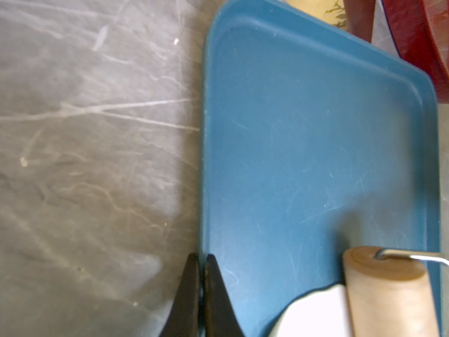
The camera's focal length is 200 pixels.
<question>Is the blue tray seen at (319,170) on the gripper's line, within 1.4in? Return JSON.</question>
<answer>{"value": false}</answer>
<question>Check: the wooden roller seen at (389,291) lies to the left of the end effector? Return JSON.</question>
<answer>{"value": false}</answer>
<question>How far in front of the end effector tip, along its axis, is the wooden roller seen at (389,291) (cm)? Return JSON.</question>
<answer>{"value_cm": 0.6}</answer>
